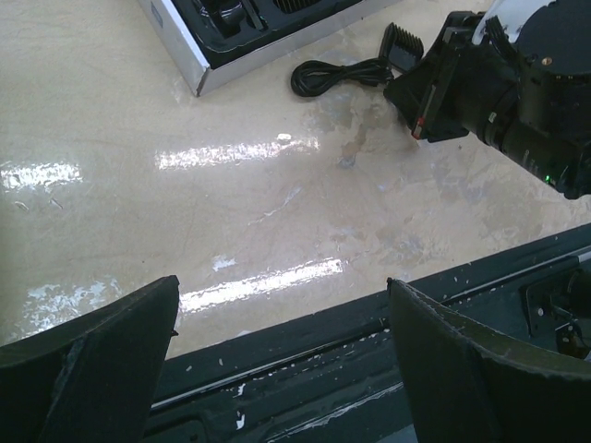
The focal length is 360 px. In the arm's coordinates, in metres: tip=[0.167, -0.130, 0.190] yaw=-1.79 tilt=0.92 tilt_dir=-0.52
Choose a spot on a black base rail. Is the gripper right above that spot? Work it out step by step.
Black base rail: pixel (369, 369)
Spot straight below the gripper: (213, 255)
Gap right in the image ≈ 0.163 m
Gap up in the image ≈ -0.124 m
Image right, in the arm's axes = (cos(yaw), sin(yaw)) = (cos(-1.79), sin(-1.79)) = (-0.217, -0.976)
Image up, in the arm's axes = (-sin(yaw), cos(yaw)) = (0.976, -0.217)
Move = gap right · image right + gap up · image up = 0.163 · (-0.217, -0.976) + (-0.124) · (0.976, -0.217) = (-0.156, -0.132) m
New position = tip + move = (0.167, -0.130) + (-0.156, -0.132) = (0.011, -0.262) m
Length of the move = √((-0.156)² + (-0.132)²) = 0.204 m
Lined up (within 0.02 m)? 0.204 ≥ 0.02, so no
